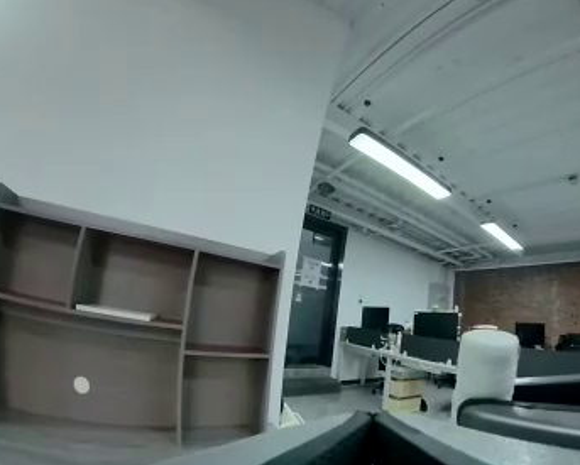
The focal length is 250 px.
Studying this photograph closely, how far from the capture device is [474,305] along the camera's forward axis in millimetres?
4374

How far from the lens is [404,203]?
11.044 ft

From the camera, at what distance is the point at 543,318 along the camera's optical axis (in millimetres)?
2935

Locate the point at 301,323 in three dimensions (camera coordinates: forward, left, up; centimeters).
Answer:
(385.1, -14.1, -141.3)

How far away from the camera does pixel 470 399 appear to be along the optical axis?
0.281ft

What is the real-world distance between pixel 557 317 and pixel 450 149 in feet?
12.685

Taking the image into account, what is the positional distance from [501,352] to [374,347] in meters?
3.422

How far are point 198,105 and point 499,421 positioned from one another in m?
1.114

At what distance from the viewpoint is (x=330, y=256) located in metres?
4.246

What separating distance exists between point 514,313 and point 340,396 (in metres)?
3.813

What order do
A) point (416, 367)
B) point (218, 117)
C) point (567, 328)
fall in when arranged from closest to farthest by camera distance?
point (218, 117) < point (416, 367) < point (567, 328)

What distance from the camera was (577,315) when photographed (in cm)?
239.4

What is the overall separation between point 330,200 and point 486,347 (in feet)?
12.814

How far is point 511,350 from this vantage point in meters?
0.081

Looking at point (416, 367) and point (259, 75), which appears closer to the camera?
point (259, 75)

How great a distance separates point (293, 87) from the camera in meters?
1.128

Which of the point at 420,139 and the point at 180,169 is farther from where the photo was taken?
the point at 420,139

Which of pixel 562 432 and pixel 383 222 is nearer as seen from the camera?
pixel 562 432

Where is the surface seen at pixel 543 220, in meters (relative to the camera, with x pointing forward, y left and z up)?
(2.617, -3.652, 0.398)

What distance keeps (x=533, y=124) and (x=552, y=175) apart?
0.890 meters

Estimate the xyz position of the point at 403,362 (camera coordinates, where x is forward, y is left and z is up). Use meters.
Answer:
(2.453, -1.251, -1.491)

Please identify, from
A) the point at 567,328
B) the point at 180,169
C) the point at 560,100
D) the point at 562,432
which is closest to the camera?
the point at 562,432

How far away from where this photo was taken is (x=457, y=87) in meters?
1.603
